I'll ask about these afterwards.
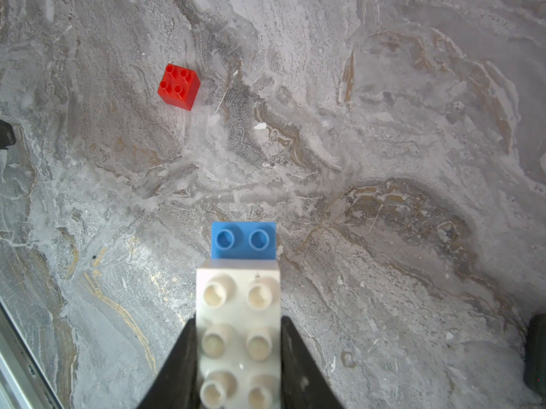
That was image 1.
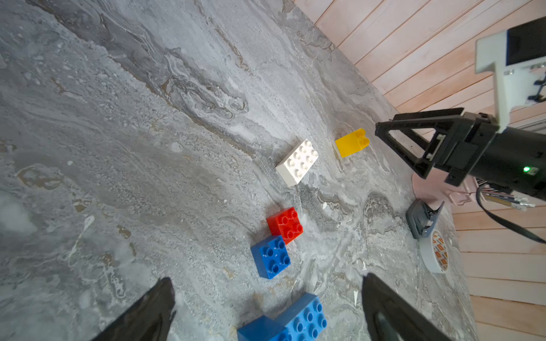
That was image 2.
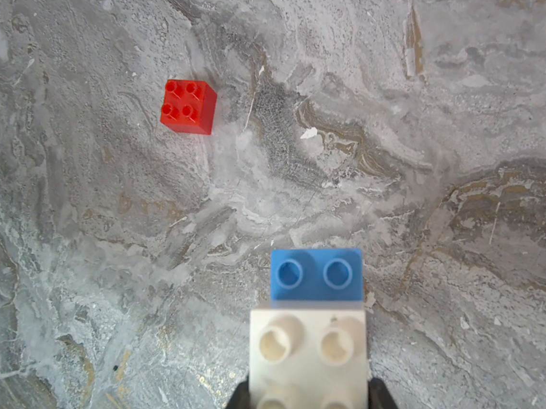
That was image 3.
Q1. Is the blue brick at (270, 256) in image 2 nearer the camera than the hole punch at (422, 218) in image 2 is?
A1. Yes.

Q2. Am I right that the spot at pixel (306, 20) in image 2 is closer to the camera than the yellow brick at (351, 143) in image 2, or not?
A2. No.

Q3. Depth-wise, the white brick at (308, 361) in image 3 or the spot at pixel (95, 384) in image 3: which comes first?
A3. The white brick at (308, 361) in image 3.

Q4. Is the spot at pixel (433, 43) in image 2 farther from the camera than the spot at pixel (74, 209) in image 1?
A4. Yes.

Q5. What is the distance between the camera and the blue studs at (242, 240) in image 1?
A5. 105 millimetres.

